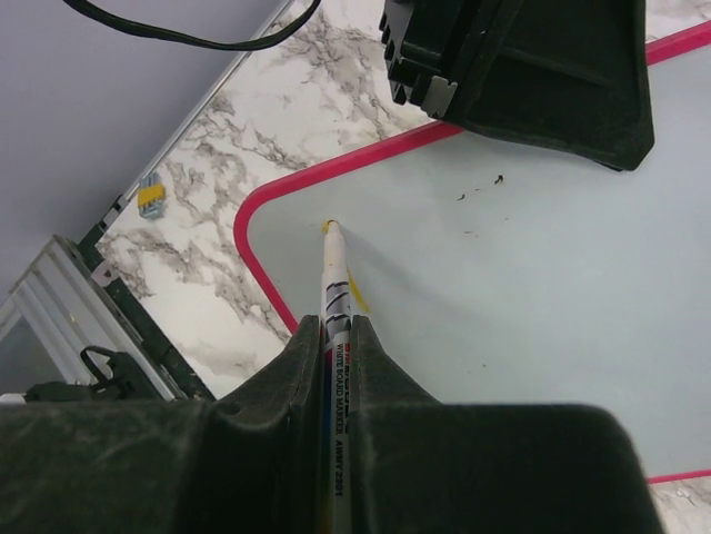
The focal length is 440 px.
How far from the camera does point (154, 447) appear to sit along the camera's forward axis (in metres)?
0.03

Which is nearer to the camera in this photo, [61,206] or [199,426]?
[199,426]

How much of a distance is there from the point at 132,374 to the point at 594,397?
1.404ft

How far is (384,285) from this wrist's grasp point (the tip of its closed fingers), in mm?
50

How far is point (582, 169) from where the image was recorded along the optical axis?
0.539ft

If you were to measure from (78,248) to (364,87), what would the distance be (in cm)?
41.4

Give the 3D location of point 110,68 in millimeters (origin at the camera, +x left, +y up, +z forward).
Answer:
(268, 217, 466)

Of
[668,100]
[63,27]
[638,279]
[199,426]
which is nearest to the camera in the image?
[199,426]

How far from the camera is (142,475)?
3.2cm

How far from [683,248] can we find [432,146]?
0.390ft

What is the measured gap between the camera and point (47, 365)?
1.644 feet

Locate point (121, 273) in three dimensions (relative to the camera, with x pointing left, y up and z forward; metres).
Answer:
(0.273, -0.004, 0.499)

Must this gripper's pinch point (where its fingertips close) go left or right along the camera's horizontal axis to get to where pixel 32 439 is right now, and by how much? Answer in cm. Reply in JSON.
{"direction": "left", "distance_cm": 1.9}

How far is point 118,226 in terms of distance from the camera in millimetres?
516

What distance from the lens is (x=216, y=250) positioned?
0.46 meters

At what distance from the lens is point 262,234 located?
18.3cm

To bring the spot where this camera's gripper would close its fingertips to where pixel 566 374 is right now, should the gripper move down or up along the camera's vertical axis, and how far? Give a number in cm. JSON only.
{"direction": "down", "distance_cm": 3.4}

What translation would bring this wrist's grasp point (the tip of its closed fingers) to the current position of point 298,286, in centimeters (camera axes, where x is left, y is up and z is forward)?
(2.1, 1.2, 4.7)

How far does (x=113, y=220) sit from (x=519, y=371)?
518 millimetres

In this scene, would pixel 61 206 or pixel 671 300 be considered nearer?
pixel 671 300

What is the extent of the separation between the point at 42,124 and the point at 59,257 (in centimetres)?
16.6

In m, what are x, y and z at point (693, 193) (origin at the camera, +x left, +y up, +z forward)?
(-0.131, 0.030, 0.168)

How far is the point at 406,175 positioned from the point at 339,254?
3.9 cm

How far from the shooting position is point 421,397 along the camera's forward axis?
0.267 feet

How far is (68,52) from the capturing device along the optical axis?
43.1cm

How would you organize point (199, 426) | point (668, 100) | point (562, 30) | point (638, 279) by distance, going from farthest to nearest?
1. point (638, 279)
2. point (668, 100)
3. point (562, 30)
4. point (199, 426)

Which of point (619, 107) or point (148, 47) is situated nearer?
point (619, 107)
